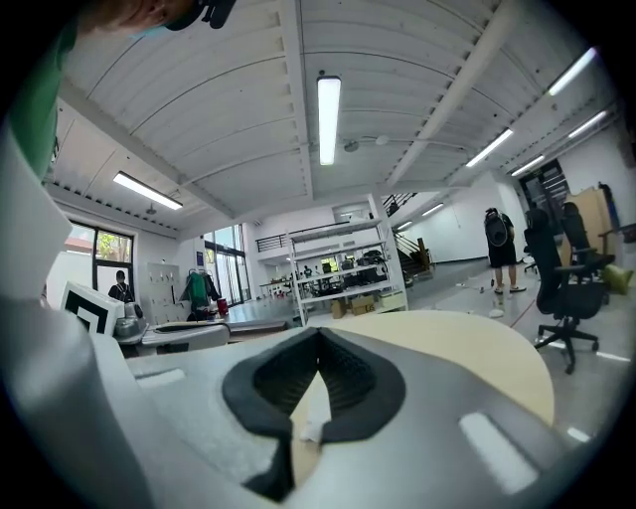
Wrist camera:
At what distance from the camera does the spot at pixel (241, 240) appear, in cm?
approx. 532.9 cm
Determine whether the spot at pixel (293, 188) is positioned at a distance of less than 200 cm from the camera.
no
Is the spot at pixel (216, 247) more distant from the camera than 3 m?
yes
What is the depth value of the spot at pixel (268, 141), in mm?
approx. 1674 mm
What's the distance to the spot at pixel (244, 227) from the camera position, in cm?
approx. 536.1 cm
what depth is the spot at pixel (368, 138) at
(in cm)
approx. 190.9 cm
